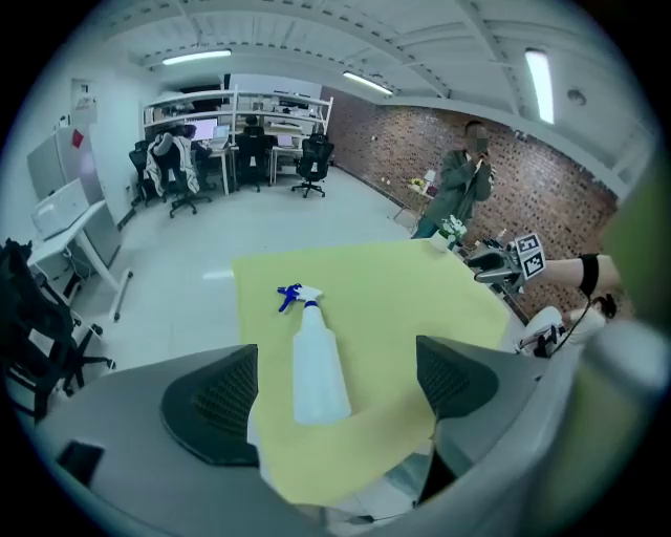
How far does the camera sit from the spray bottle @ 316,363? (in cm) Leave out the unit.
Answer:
21
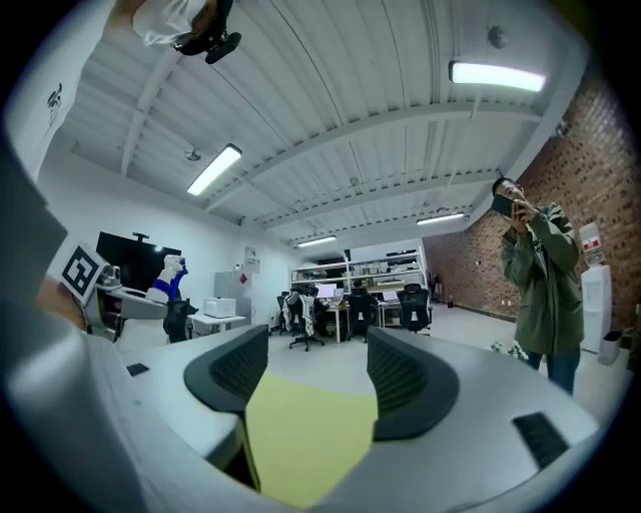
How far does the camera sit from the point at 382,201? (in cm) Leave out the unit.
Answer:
300
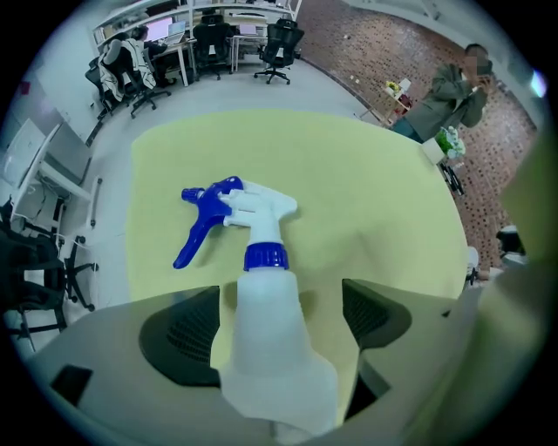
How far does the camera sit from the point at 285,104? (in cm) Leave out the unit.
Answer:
144
